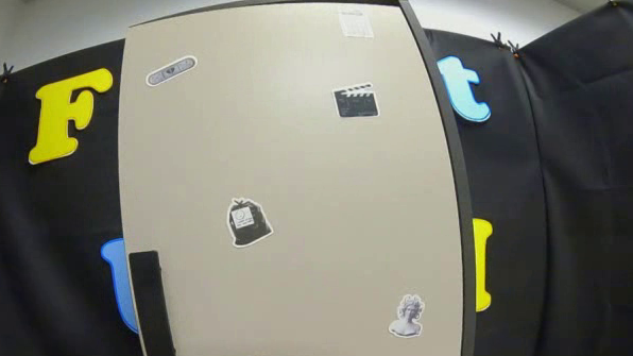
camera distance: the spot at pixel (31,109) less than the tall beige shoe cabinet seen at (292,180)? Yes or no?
no
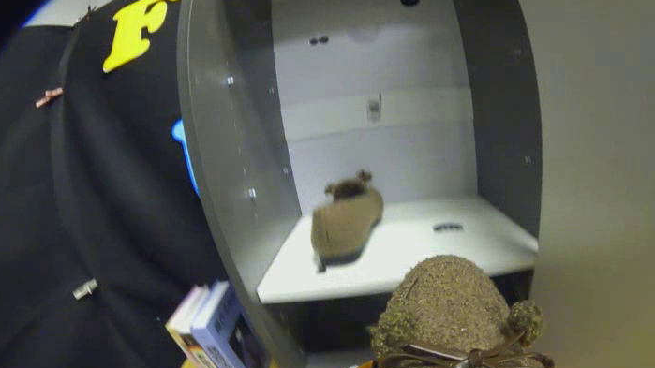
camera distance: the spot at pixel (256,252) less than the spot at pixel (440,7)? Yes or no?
yes
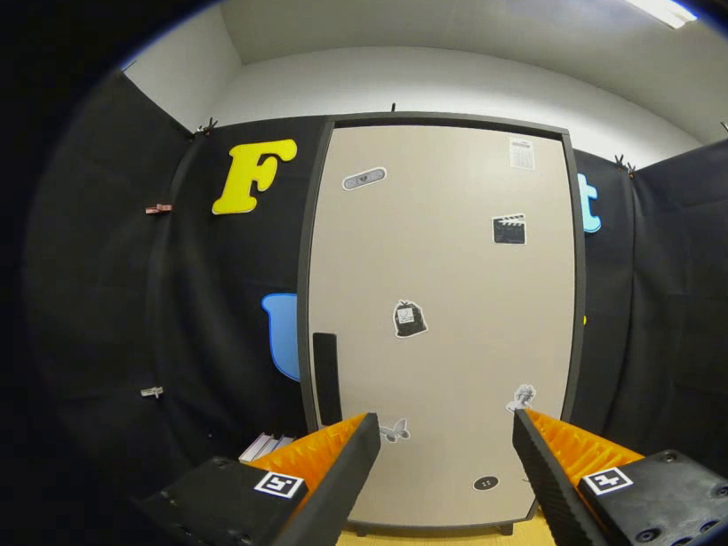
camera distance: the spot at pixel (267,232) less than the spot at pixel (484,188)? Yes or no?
no
